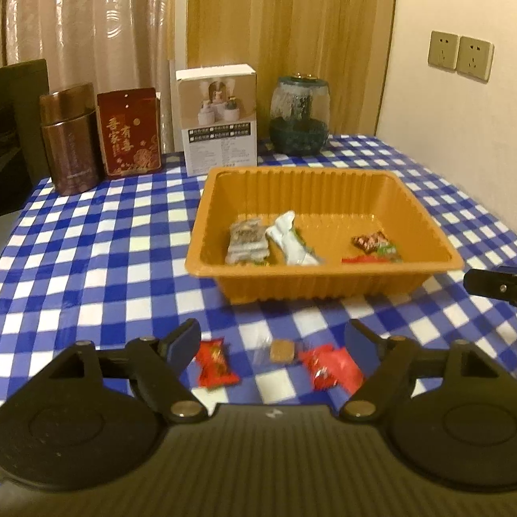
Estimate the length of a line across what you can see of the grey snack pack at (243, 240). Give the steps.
Real size ≈ 4.3 cm
Edges: (229, 241), (268, 240)
Size in pixels = √((268 - 229)² + (241 - 240)²) = 39 px
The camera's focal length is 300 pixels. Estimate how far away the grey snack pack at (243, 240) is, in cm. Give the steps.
Depth = focal length × real size / size in pixels = 300 × 4.3 / 39 = 33.1 cm
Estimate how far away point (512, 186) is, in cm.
41.7
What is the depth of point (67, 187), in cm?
43.2
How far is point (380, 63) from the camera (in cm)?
62.5
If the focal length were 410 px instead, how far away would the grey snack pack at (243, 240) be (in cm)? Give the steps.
Depth = focal length × real size / size in pixels = 410 × 4.3 / 39 = 45.2 cm
